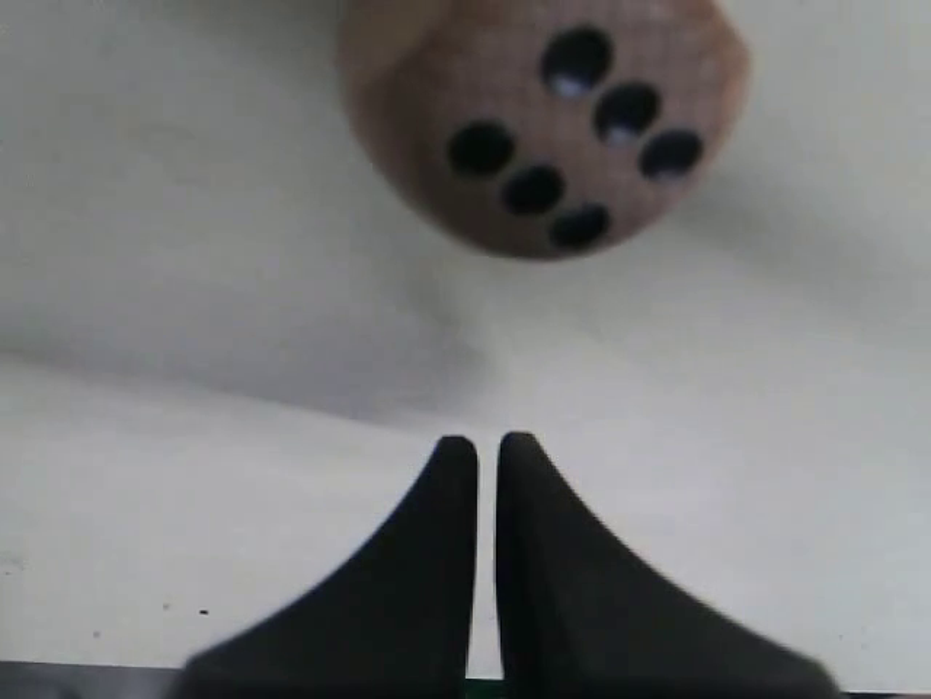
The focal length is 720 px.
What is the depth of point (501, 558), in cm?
10.9
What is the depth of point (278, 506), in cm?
15.1
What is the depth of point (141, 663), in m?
0.202
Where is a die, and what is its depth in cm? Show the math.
Location: (544, 127)
Endpoints: (354, 129), (730, 129)
Span in the image = 730 − 354 = 376 px
Real span ≈ 3.2 cm
Distance from the camera = focal length × real span / span in the image = 720 × 3.2 / 376 = 6.1 cm
